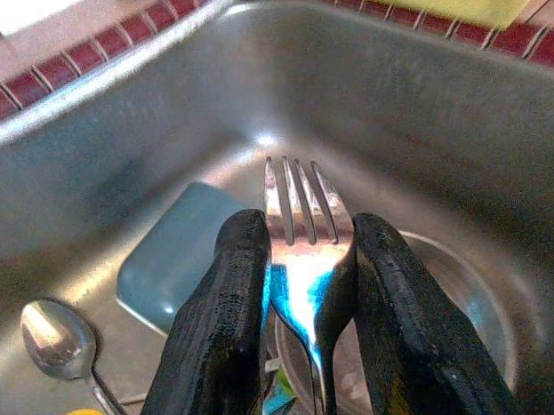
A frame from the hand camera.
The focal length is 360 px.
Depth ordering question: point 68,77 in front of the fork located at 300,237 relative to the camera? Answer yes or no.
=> No
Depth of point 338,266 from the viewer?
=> 0.091 m
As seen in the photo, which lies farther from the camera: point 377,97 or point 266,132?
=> Point 266,132
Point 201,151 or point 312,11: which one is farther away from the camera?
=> Point 201,151
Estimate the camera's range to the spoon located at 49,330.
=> 0.261 m
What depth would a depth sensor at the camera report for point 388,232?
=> 0.088 m
